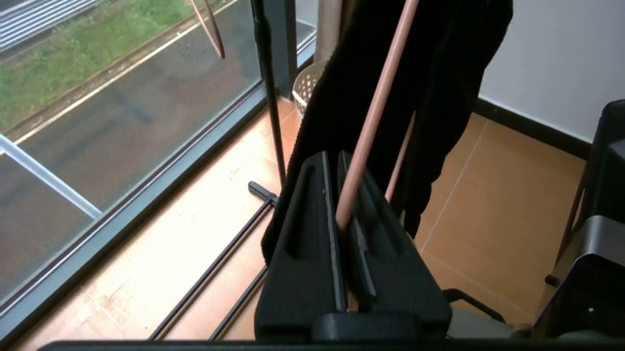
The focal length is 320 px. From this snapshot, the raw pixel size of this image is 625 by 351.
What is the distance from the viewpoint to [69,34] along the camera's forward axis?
2.911 ft

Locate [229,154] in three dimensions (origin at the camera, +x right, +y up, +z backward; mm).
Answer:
(-388, 91, -1582)

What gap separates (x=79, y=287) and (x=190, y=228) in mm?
453

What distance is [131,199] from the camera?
52.83 inches

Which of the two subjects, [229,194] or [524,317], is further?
[229,194]

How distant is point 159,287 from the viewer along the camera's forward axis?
120.3 centimetres

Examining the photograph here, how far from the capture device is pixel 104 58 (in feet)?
3.263

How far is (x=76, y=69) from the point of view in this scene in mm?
946

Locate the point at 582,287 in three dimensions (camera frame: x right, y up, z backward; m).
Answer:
(0.289, -0.121, -0.328)

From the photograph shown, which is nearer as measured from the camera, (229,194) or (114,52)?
(114,52)

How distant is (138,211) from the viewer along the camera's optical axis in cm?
131.5

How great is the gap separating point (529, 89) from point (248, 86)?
1.315 metres

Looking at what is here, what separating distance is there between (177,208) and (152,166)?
21.1 cm

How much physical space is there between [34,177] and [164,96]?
51.1 cm

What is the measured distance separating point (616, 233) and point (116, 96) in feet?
4.224

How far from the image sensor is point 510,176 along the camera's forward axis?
1.390 m

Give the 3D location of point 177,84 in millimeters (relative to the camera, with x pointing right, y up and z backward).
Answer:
(-528, 358, -1283)

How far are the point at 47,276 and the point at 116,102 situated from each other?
27.75 inches

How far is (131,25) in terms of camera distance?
101.7cm

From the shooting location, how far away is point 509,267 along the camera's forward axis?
1.146 meters
